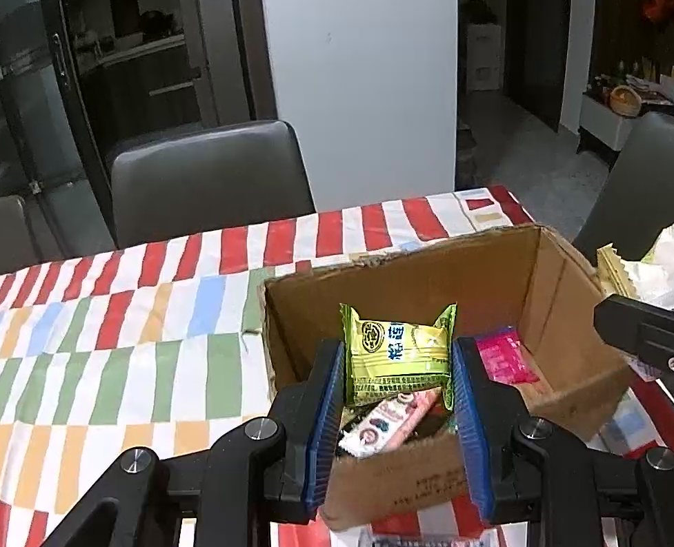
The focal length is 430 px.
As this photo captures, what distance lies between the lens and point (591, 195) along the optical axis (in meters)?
1.863

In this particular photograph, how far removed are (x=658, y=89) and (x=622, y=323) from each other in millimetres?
2577

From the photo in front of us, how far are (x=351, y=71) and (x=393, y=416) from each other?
114.6 centimetres

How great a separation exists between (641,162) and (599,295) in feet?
1.782

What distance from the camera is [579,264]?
0.909 ft

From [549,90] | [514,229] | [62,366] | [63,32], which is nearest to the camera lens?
[514,229]

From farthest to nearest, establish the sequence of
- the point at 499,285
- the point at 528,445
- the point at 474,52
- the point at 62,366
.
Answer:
the point at 474,52
the point at 62,366
the point at 499,285
the point at 528,445

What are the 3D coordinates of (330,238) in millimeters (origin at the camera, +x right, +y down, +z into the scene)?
(-9, -48, 593)

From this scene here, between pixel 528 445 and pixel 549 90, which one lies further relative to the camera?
pixel 549 90

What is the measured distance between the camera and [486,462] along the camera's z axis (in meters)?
0.072

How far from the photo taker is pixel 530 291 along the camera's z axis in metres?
0.357

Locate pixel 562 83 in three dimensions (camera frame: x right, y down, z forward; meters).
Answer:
(1.434, -1.228, 2.260)

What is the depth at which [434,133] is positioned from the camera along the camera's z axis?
136.5cm

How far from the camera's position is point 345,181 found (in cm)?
145.9

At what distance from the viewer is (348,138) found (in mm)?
1353

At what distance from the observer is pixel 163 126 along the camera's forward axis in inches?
121.93

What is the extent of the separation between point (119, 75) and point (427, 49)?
8.967 feet

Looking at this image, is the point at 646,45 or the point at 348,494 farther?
the point at 646,45

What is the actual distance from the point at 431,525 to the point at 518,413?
26.7 cm

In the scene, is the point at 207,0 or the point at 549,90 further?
the point at 549,90

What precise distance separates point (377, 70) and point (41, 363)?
117.9cm

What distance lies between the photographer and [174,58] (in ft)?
9.132

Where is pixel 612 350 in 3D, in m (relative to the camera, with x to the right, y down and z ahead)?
(0.192, 0.059, 0.252)
